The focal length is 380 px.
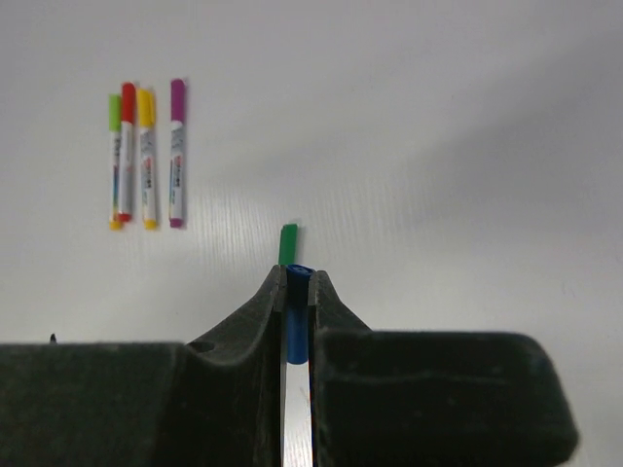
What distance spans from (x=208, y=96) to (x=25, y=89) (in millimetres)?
267

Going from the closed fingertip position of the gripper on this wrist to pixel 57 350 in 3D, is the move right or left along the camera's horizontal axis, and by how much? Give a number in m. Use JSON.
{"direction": "left", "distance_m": 0.020}

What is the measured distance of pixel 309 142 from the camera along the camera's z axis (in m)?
0.313

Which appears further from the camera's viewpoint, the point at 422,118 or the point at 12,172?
the point at 12,172

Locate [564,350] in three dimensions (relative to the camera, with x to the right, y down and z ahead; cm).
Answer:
(15.2, 7.5, 23.5)

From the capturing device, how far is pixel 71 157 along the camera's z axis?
1.340 feet

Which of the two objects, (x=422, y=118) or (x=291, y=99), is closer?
(x=422, y=118)

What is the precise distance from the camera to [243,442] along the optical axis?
6.6 centimetres

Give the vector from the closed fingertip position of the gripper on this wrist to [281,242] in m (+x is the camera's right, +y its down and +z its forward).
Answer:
(-0.026, -0.007, 0.153)

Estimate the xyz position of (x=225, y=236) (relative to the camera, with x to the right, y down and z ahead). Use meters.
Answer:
(-0.080, 0.005, 0.329)

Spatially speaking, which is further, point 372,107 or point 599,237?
point 372,107

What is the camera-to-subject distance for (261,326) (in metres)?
0.088

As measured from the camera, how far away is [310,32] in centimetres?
32.6

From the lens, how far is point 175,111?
357 millimetres

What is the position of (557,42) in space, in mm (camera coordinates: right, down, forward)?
(163, -129, 258)

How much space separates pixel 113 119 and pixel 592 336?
1.446ft

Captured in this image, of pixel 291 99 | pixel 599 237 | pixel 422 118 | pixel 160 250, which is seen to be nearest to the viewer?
pixel 599 237

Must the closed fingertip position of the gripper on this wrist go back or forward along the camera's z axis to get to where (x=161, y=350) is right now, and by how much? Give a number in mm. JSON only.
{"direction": "back", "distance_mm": 110}

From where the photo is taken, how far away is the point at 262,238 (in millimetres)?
317

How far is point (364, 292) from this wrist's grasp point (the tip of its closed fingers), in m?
0.141

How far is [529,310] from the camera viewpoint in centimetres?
24.4

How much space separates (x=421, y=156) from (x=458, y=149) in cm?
2.6

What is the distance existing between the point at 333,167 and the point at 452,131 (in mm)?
92

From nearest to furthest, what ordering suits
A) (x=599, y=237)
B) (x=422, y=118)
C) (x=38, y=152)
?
(x=599, y=237)
(x=422, y=118)
(x=38, y=152)

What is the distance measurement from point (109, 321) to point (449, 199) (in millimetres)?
324

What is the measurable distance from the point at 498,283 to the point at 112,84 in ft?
1.362

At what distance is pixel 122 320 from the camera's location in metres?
0.357
